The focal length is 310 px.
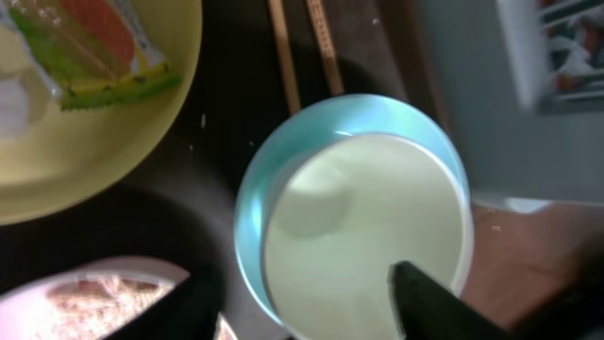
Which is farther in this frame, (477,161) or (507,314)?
(507,314)

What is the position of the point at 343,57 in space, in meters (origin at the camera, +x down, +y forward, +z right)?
(-0.066, 0.178, 0.023)

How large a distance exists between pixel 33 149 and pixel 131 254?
0.222 ft

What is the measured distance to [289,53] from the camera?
6.64 inches

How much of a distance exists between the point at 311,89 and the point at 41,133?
0.135m

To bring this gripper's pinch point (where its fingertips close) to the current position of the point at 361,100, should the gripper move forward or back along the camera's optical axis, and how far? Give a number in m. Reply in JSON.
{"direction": "forward", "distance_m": 0.037}

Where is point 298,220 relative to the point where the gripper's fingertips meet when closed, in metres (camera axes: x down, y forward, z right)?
(-0.005, 0.081, -0.002)

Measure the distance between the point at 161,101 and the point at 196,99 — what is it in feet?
0.057

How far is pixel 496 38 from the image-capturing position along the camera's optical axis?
0.151 meters

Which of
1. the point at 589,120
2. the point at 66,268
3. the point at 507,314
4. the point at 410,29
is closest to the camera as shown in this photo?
the point at 589,120

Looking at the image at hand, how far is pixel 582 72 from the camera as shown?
0.133m

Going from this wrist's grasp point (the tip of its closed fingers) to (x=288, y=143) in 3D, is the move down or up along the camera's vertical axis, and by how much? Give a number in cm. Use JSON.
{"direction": "up", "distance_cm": 4.5}

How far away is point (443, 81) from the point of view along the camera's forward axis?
0.192 metres

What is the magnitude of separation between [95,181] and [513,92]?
8.24 inches

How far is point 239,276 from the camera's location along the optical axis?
0.178 metres

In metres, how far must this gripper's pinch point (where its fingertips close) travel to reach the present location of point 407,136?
0.088

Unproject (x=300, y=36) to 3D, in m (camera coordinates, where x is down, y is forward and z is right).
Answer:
(-0.075, 0.170, -0.002)

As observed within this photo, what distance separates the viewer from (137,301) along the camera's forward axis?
0.153m

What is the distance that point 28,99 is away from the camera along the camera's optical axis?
0.457 ft

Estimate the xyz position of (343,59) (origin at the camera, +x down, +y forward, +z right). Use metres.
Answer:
(-0.064, 0.178, 0.023)

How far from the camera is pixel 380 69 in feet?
0.607

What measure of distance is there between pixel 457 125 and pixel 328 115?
0.111 m

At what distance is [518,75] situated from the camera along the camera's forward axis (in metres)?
0.150

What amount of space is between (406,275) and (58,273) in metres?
0.169

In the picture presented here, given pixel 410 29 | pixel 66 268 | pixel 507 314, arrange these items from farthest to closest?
1. pixel 507 314
2. pixel 410 29
3. pixel 66 268

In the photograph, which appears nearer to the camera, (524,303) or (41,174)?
(41,174)

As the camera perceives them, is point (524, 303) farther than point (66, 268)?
Yes
